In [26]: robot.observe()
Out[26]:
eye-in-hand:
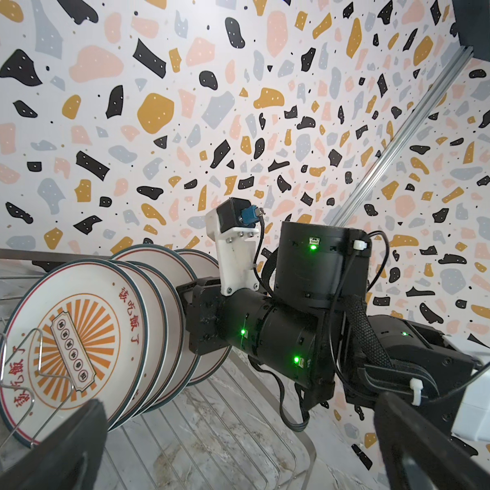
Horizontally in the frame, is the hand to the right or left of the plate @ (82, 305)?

Right.

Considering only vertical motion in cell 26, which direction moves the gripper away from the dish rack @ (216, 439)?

Up.

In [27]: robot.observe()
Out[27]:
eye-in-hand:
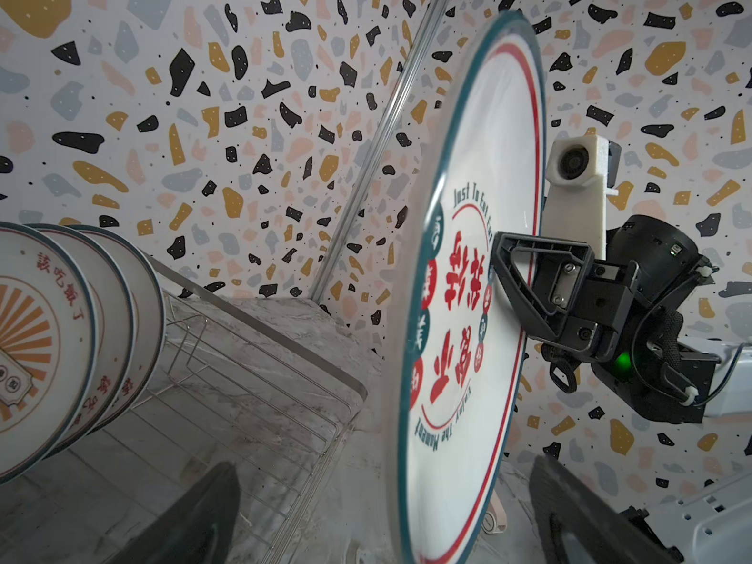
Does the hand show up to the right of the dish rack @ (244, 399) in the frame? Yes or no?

Yes.

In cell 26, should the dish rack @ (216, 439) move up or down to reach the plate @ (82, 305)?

Up.

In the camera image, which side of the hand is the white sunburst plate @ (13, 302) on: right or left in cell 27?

Left.

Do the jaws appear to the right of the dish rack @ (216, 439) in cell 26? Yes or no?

Yes.

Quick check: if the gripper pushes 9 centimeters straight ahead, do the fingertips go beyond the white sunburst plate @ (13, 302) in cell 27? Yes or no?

No.

